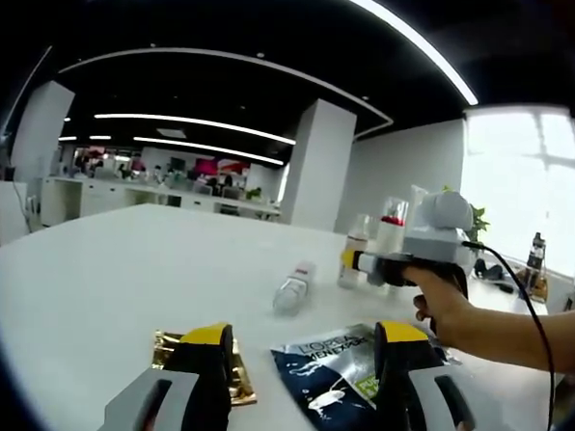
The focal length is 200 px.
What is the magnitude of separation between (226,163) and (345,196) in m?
3.164

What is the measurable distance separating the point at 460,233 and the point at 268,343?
0.209 meters

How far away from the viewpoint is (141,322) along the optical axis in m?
0.120

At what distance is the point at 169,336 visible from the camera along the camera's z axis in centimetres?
11.4

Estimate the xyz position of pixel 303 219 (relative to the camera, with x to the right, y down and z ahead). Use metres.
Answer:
(0.222, 0.054, 2.854)

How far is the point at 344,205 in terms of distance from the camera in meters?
4.029

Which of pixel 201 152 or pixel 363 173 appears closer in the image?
pixel 363 173

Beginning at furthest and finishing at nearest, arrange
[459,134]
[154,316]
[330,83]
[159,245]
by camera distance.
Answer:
[330,83]
[459,134]
[159,245]
[154,316]

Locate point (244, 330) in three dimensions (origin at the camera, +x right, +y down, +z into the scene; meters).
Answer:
(-0.039, 0.099, 0.155)

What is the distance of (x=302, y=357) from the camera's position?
12.8 centimetres

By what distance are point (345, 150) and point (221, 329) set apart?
3158 mm

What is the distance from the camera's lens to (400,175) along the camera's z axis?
8.952ft

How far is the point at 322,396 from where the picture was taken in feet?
0.292

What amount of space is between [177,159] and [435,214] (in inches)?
228.23

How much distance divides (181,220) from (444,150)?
2868mm

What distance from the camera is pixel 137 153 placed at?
14.578 feet

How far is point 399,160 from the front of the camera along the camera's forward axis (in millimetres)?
2790

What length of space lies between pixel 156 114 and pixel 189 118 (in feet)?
2.938

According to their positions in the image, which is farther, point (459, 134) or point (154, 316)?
point (459, 134)

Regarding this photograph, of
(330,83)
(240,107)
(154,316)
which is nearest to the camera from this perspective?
(154,316)

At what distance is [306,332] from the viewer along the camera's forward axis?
170 mm

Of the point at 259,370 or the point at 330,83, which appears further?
the point at 330,83

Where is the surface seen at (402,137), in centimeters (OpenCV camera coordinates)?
(184.0, -131.4, 277.7)
